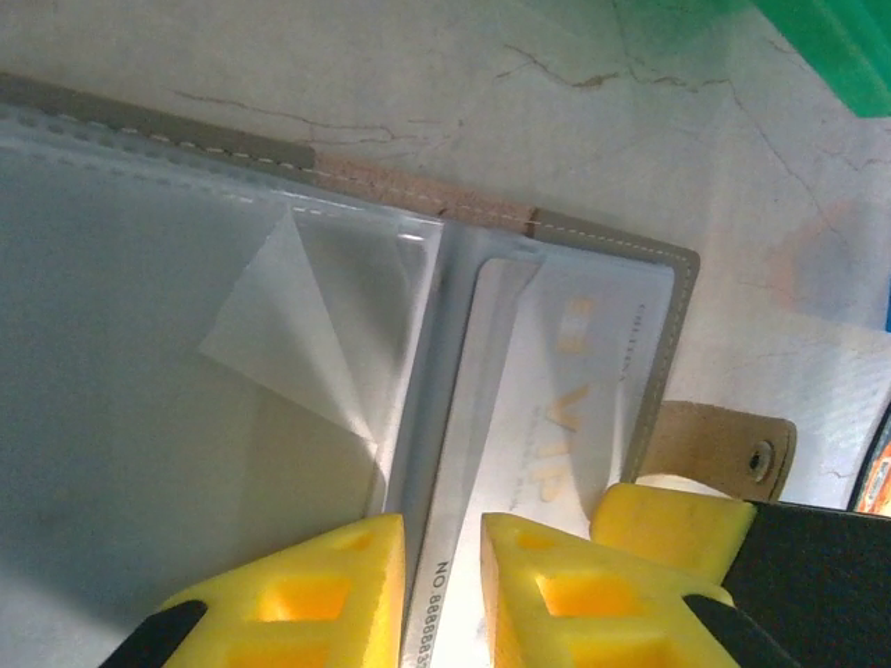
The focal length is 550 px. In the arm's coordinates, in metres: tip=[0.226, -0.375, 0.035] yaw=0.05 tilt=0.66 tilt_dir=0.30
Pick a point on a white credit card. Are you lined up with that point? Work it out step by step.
White credit card: pixel (558, 365)
Going straight down, the gripper lands at: (411, 515)
Error right in the image ~ 0.036 m
Error up in the image ~ 0.021 m
Image right, in the arm's axes = (cos(yaw), sin(yaw)) = (cos(0.05), sin(0.05)) = (0.999, 0.050)
Image up, in the arm's axes = (-sin(yaw), cos(yaw)) = (-0.050, 0.999)
Move = error right * image right + error up * image up = 0.036 * (0.999, 0.050) + 0.021 * (-0.050, 0.999) = (0.035, 0.023) m
Goal = tip + move = (0.226, -0.375) + (0.035, 0.023) = (0.261, -0.352) m
Distance to move = sqrt(0.035**2 + 0.023**2) = 0.042 m
Lined up (within 0.02 m)? 0.042 >= 0.02, so no
